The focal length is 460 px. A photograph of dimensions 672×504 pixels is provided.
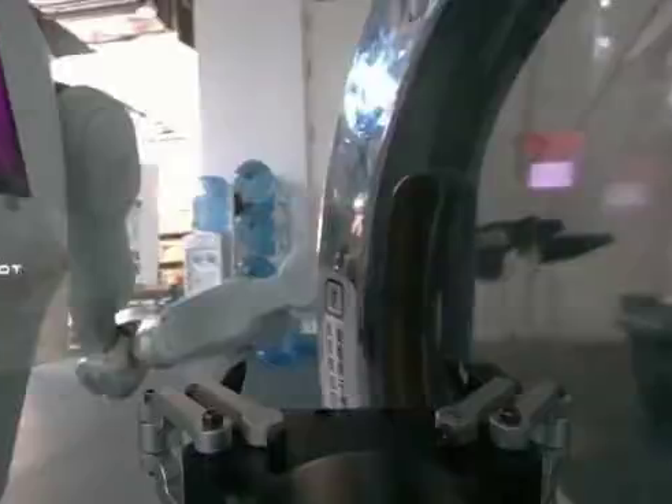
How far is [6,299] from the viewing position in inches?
8.38

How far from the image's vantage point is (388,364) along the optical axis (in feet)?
0.66

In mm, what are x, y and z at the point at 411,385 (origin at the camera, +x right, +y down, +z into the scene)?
(33, 59, 202)

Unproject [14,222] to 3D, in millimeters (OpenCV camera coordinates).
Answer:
(-157, -14, 216)

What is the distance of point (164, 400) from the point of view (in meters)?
0.15

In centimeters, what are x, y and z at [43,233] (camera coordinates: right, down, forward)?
(-15.2, -1.0, 23.1)

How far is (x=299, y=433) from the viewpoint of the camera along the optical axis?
13.5 centimetres

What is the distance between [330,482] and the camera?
0.12 m

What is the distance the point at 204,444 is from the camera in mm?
125

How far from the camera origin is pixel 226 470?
12.1cm

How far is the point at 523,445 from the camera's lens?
5.08 inches

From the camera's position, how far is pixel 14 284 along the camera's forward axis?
21.5cm
